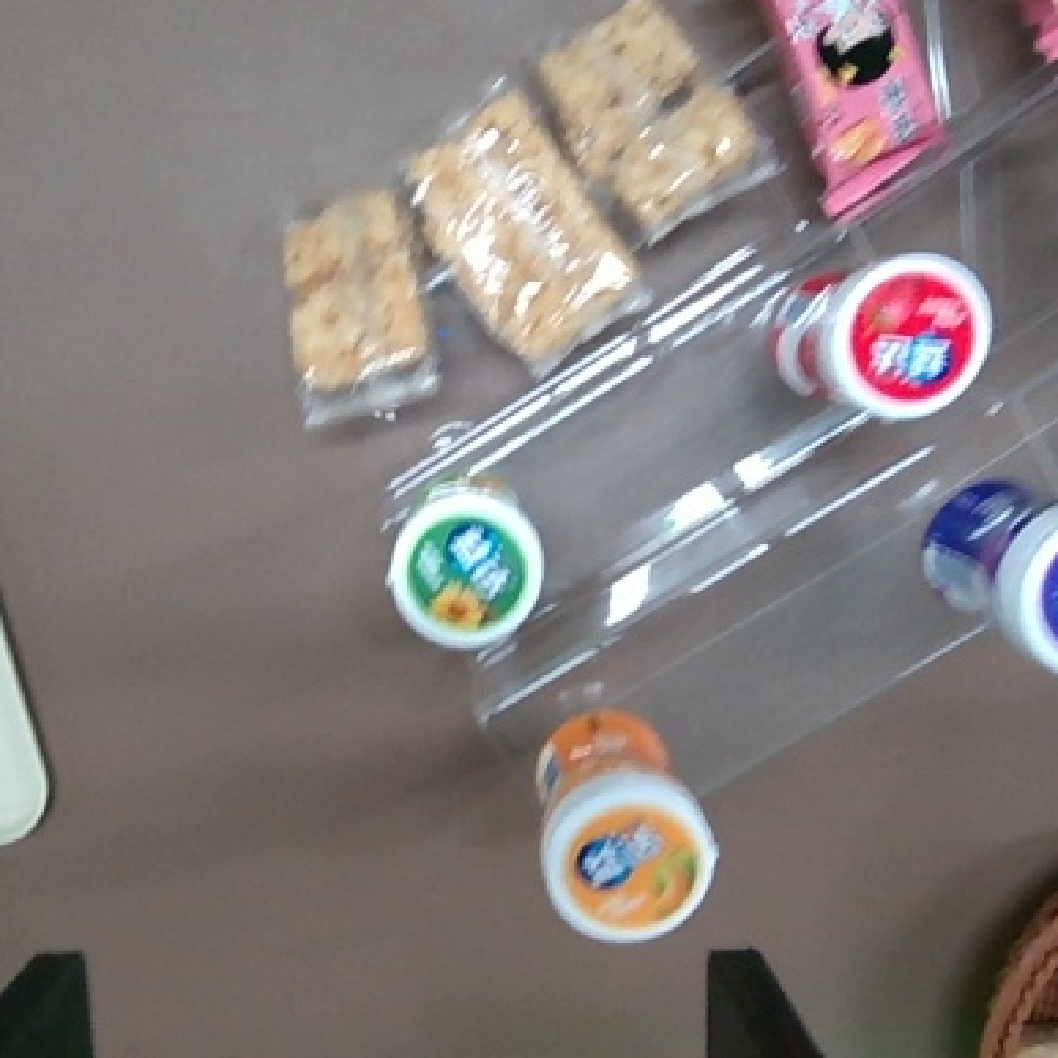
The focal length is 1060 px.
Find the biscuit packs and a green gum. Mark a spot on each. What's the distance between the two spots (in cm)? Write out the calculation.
Biscuit packs: pixel (518, 203), depth ≈ 47.4 cm
Green gum: pixel (468, 570), depth ≈ 38.1 cm
Gap across the image ≈ 16.9 cm
Depth gap = 47.4 - 38.1 = 9.3 cm
Total distance = √(gap across the image² + depth gap²) = √(16.9² + 9.3²) = 19.3 cm
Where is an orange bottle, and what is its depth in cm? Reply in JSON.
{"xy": [621, 846], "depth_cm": 34.1}
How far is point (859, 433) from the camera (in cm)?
53.7
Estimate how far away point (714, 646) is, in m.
0.56
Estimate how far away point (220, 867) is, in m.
0.59
